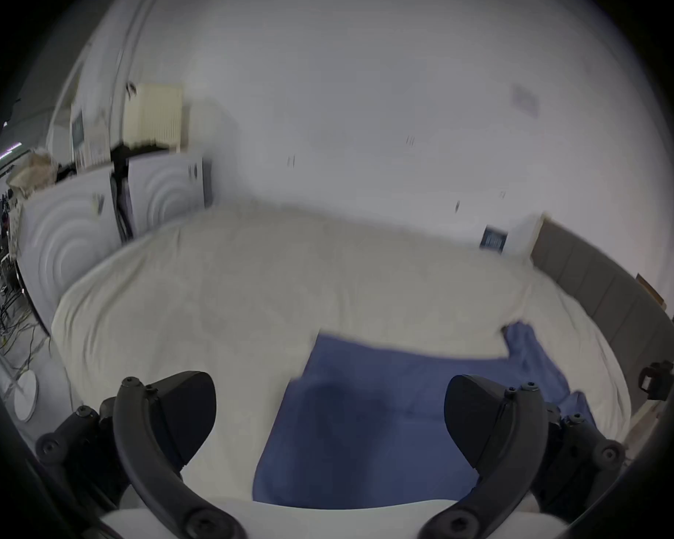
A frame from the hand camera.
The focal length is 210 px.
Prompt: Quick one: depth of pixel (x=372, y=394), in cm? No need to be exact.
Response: Looks like 28 centimetres.

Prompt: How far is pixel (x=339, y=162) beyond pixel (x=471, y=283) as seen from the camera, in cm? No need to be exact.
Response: Just about 43 centimetres.

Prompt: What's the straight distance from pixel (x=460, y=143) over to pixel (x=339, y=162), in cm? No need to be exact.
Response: Around 68 centimetres, point to point.

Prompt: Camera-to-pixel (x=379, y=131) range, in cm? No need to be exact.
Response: 93 centimetres.

